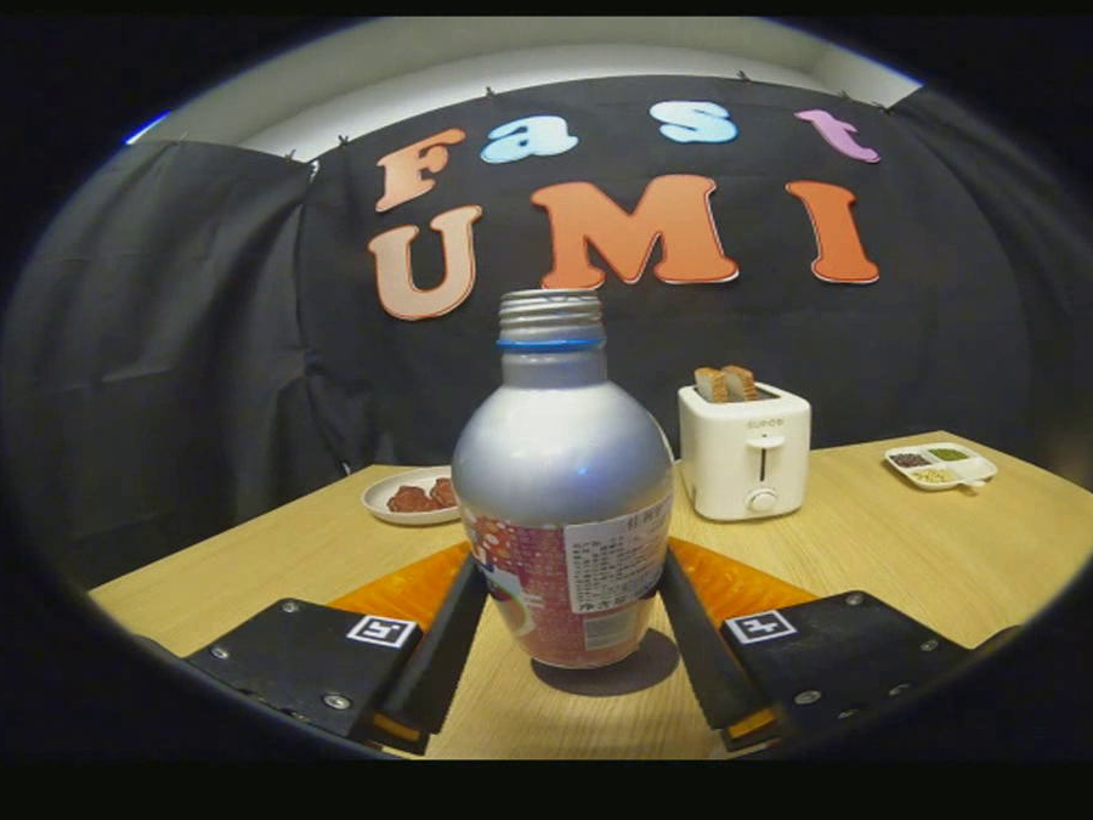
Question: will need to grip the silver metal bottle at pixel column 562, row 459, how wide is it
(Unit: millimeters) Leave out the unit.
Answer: 62

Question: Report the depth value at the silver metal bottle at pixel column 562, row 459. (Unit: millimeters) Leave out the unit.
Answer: 97

